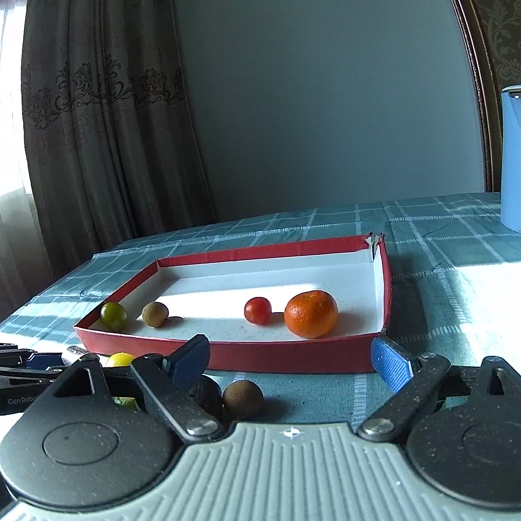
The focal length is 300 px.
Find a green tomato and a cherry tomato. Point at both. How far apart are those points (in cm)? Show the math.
Green tomato: pixel (112, 314), depth ≈ 29.8 cm
Cherry tomato: pixel (257, 308), depth ≈ 27.6 cm
Gap in the image plane ≈ 17.5 cm
Depth gap = 29.8 - 27.6 = 2.2 cm
Straight-line distance = √(gap in the image plane² + depth gap²) = √(17.5² + 2.2²) = 17.6 cm
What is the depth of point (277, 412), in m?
0.181
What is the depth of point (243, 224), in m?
0.669
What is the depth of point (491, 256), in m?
0.311
